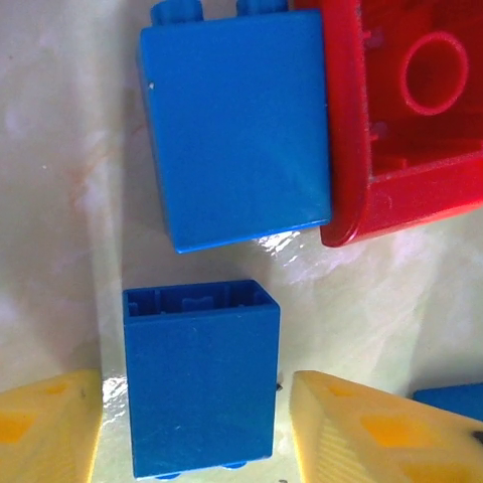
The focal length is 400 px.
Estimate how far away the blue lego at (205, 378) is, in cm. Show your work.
Actual size ≈ 3.1 cm
Endpoints: (128, 384), (276, 374)
Size in pixels = √((276 − 128)² + (384 − 374)²) = 148 px
Depth = focal length × actual size / size in pixels = 400 × 3.1 / 148 = 8.4 cm
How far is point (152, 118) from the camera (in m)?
0.068
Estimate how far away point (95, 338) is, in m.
0.091
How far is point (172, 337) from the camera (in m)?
0.078
